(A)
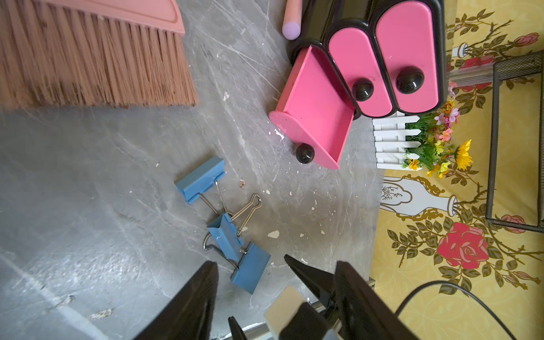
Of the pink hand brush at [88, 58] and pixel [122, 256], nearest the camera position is the pink hand brush at [88, 58].
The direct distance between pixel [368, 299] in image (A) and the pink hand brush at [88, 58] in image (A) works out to 0.214 m.
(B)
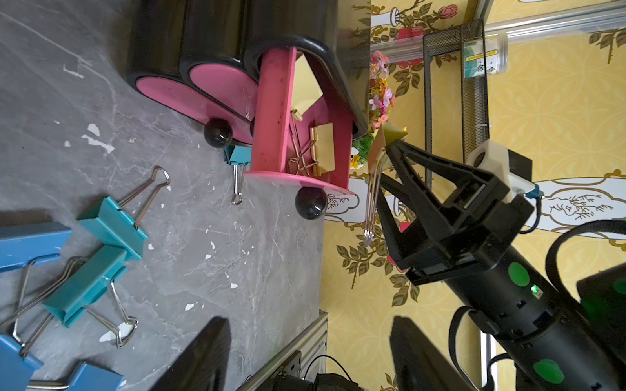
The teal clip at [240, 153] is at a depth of 0.351 m.
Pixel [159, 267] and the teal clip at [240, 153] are 0.161 m apart.
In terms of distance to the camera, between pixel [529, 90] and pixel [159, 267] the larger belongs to pixel [529, 90].
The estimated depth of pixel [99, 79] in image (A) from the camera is 0.140 m.
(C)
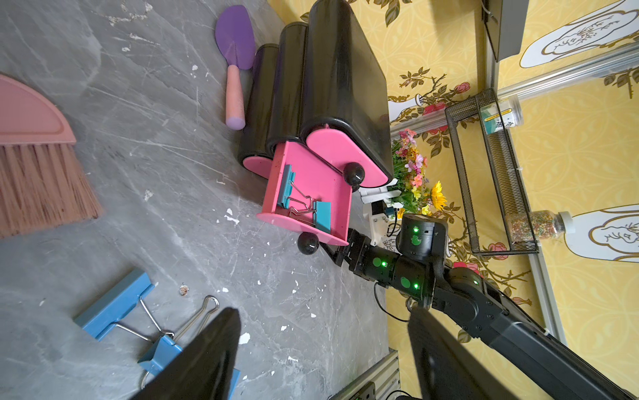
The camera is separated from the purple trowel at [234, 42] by 0.354 m.
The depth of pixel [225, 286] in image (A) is 0.243 m.
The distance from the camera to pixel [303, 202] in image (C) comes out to 0.310 m.
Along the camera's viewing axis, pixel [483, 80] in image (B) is 0.621 m out.
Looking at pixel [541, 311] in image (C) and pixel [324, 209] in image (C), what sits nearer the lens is pixel [324, 209] in image (C).
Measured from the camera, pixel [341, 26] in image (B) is 0.186 m away.
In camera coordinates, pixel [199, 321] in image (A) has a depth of 0.083 m.
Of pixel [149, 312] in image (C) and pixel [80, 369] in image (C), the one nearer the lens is pixel [80, 369] in image (C).
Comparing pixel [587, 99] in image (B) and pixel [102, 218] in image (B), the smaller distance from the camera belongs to pixel [102, 218] in image (B).
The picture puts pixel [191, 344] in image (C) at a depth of 0.076 m.
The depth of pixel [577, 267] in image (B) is 0.603 m.
